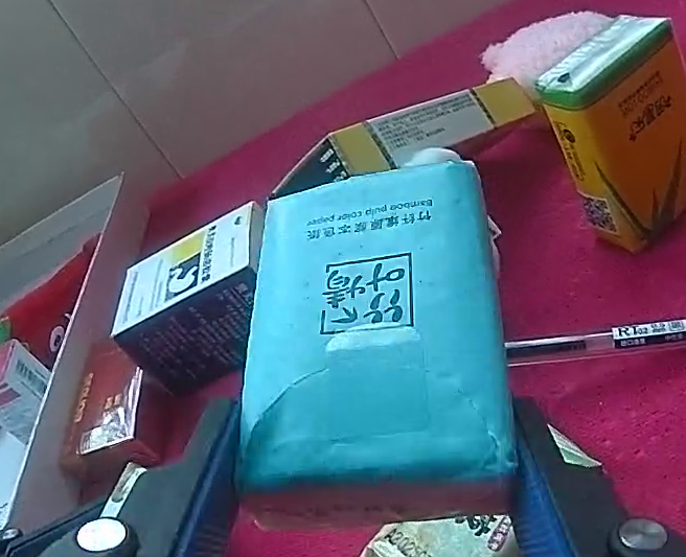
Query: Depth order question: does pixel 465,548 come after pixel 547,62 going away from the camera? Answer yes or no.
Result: No.
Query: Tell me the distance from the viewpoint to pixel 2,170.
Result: ~48.9 cm.
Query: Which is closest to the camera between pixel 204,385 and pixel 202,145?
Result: Pixel 204,385.
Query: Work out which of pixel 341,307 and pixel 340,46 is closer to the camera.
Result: Pixel 341,307.
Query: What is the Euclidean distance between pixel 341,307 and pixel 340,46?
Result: ~37.7 cm.
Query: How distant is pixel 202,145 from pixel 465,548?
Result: ~39.7 cm.
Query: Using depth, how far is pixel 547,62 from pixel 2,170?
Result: ~43.8 cm.
